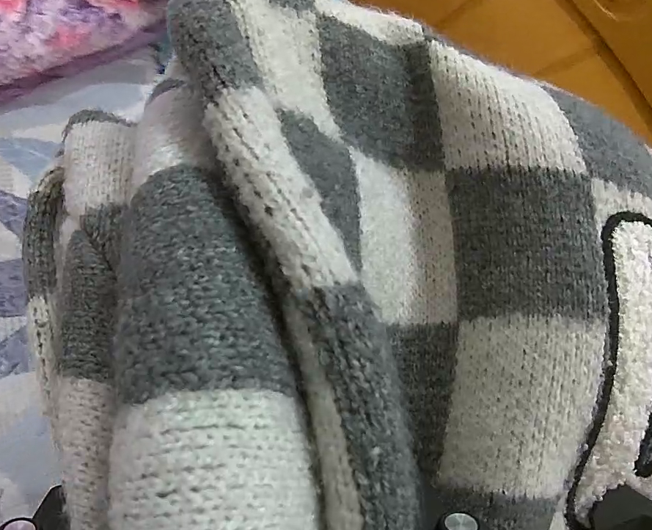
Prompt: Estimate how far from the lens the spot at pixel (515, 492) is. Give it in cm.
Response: 9.8 cm

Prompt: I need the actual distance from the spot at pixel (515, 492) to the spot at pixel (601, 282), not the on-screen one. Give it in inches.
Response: 2.3 in

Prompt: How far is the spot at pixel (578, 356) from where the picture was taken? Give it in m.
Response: 0.101 m

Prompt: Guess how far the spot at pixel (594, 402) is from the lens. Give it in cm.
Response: 10.1 cm

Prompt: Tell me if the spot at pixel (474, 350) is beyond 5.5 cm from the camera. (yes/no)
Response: yes

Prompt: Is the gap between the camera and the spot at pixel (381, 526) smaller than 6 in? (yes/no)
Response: yes

